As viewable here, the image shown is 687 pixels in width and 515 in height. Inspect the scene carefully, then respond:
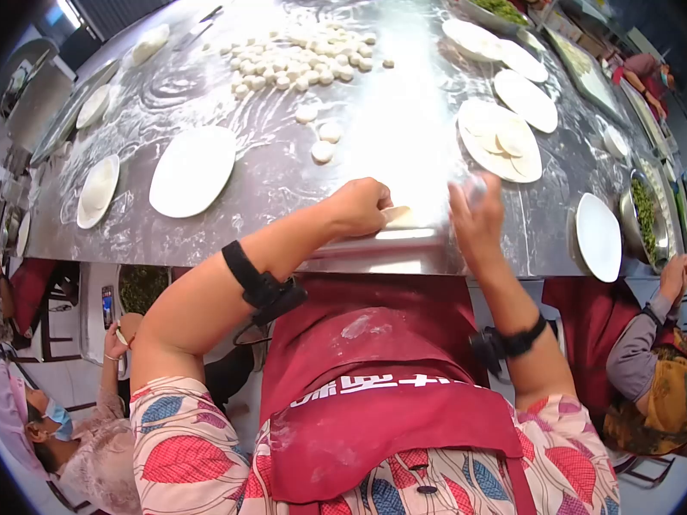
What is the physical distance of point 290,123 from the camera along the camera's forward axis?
1.359 ft

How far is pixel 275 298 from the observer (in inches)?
10.91

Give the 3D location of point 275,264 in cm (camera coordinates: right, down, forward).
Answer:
(-6.5, 0.6, 24.3)

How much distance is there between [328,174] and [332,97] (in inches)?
6.80

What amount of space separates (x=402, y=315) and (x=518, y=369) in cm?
21.9

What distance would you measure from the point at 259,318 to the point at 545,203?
1.727 ft

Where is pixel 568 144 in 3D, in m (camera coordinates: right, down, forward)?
(0.540, -0.283, 0.414)

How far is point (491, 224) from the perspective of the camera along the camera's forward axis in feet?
0.886

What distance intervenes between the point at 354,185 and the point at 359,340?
204 millimetres

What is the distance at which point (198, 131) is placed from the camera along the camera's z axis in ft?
1.328

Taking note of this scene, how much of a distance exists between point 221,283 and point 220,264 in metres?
0.019

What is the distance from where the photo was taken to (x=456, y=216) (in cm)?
29.5

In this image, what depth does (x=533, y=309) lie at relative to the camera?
0.908 feet

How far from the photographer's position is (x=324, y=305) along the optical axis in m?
0.418

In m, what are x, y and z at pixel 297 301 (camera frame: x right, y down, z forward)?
(-0.054, 0.051, 0.301)

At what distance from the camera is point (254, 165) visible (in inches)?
15.77

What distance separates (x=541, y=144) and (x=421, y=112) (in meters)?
0.286

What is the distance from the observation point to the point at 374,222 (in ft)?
0.973
